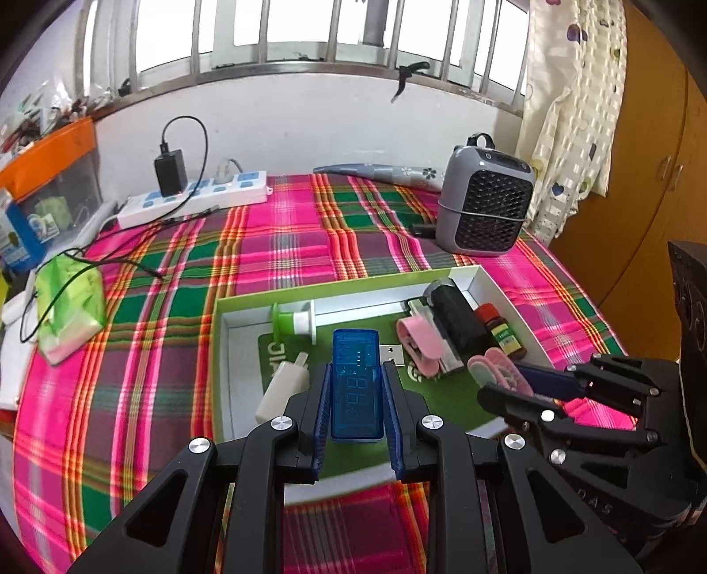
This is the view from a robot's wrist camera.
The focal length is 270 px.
Report the point-to-point distance between point (x=561, y=198) and the blue USB meter at (x=356, y=389). I need it in centimetres.
Answer: 96.8 centimetres.
Identify whichever of the blue USB meter at (x=356, y=389) and point (x=561, y=198) lies farther from the camera.
Answer: Point (x=561, y=198).
How far does the camera sit from point (x=229, y=355), in centimetres?
Answer: 18.9 centimetres.
Estimate depth: point (x=367, y=363). I need it in centimetres.
Answer: 12.1 centimetres.
